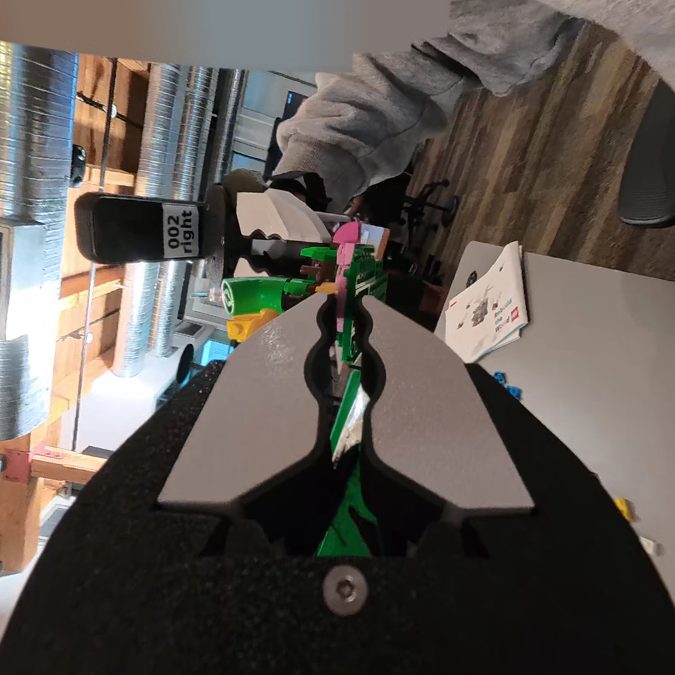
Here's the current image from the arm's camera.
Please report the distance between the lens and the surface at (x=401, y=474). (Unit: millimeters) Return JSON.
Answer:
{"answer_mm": 69}
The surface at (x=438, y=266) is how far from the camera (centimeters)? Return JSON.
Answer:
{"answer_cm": 293.7}
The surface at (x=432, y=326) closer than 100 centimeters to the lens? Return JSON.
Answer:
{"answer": false}
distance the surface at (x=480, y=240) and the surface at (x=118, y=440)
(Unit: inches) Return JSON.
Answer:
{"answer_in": 194.8}
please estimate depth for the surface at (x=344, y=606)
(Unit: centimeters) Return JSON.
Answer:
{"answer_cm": 5.0}
